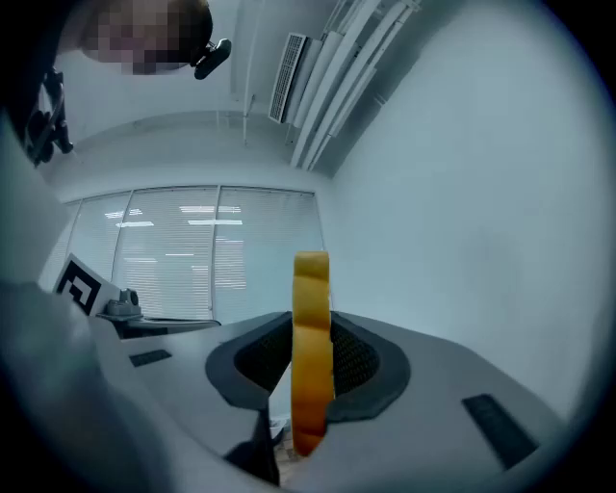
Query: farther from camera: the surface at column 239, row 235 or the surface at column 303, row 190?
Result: The surface at column 303, row 190 is further away.
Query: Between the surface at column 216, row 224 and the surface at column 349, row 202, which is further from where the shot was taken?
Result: That would be the surface at column 349, row 202.
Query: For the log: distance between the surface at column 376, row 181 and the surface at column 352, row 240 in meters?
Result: Best guess: 0.63 m.
